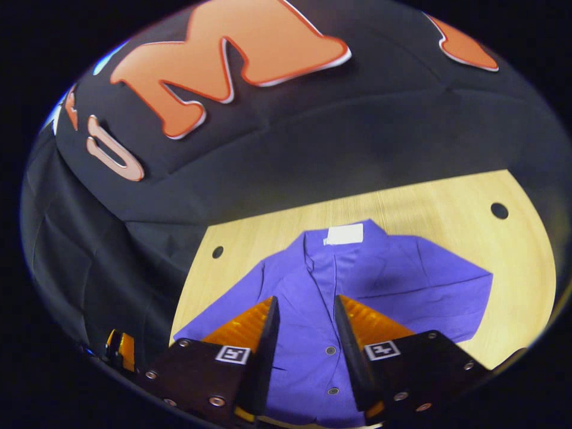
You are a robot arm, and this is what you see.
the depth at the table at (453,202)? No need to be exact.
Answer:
The depth is 338 millimeters.
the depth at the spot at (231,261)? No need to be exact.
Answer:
The depth is 560 millimeters.
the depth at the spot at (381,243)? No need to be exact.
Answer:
The depth is 361 millimeters.
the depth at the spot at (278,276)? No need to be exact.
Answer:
The depth is 432 millimeters.
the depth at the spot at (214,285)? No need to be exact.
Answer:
The depth is 520 millimeters.
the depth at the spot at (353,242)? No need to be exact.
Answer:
The depth is 402 millimeters.
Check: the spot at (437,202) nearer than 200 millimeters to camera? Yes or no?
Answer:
No
